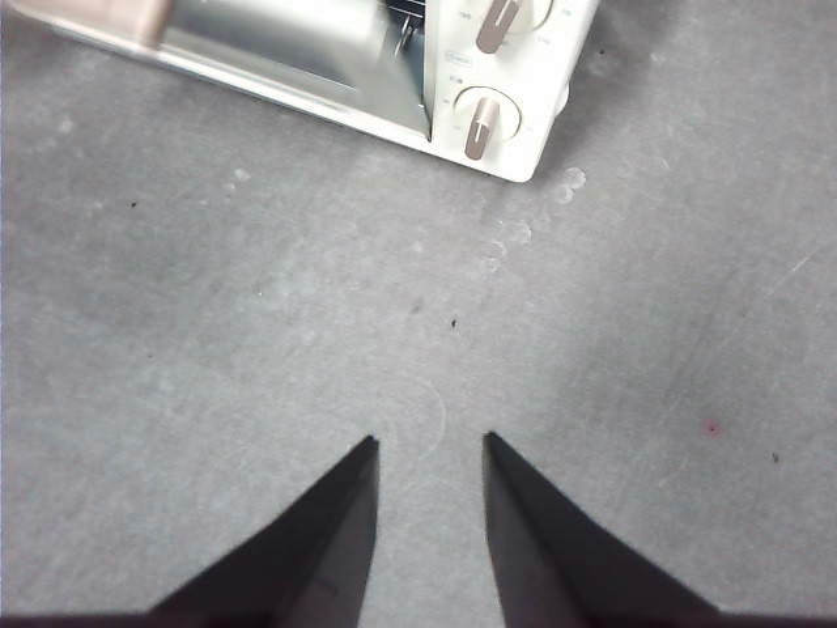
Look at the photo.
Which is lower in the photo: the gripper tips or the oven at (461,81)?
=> In the photo, the gripper tips appear lower than the oven at (461,81).
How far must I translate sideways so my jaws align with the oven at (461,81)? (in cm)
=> 1.6 cm to the right or so.
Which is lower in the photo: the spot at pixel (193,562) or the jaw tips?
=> In the photo, the spot at pixel (193,562) appears lower than the jaw tips.
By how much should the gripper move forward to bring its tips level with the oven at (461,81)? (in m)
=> That'd be 0.217 m.
